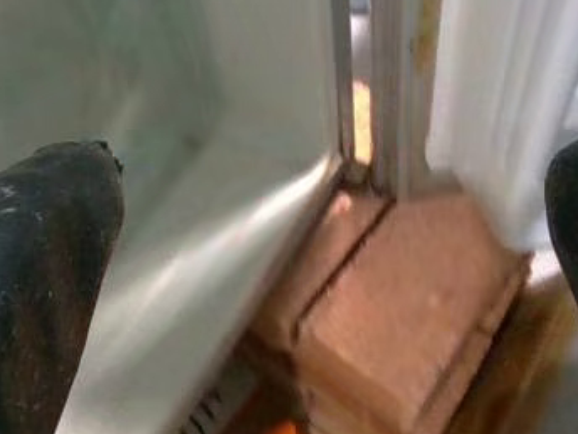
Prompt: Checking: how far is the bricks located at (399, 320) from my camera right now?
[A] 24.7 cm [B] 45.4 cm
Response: [B] 45.4 cm

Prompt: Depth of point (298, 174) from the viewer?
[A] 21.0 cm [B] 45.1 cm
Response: [B] 45.1 cm

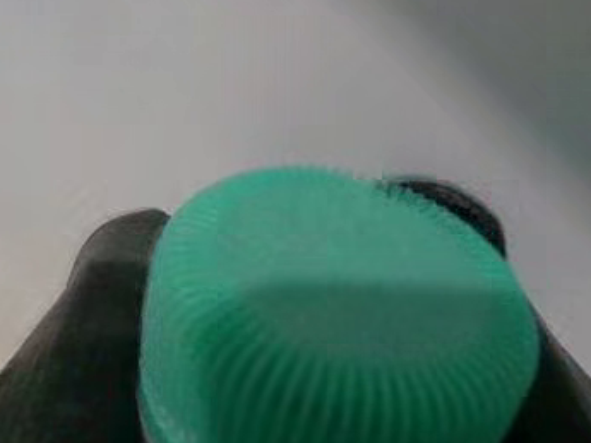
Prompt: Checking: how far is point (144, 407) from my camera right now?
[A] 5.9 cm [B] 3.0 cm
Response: [A] 5.9 cm

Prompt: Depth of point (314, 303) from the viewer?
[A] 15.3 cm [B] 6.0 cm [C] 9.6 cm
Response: [B] 6.0 cm

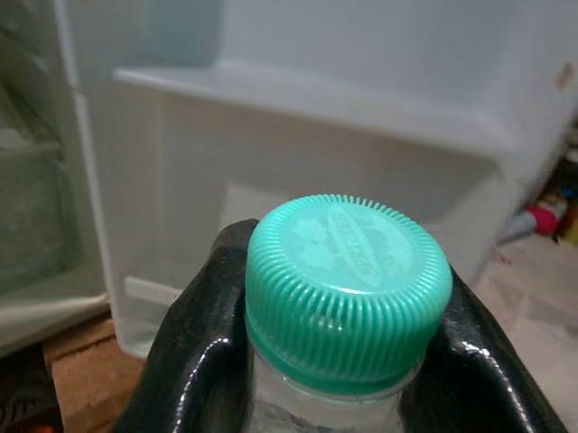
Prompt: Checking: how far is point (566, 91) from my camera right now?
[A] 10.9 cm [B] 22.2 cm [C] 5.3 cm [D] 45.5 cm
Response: [B] 22.2 cm

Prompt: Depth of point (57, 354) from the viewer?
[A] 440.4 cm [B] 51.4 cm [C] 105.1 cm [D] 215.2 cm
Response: [B] 51.4 cm

